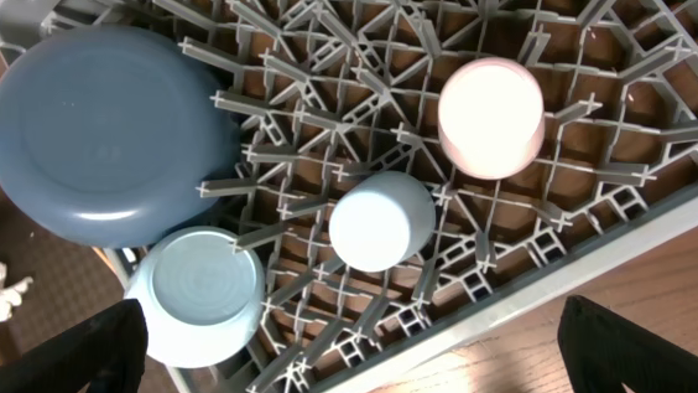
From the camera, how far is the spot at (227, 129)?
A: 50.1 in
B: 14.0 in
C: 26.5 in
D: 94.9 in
B
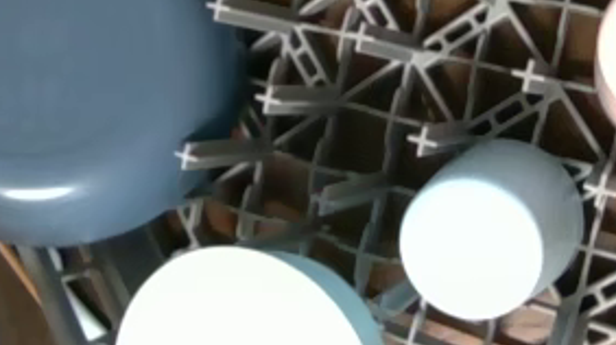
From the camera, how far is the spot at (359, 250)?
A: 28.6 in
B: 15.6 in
B
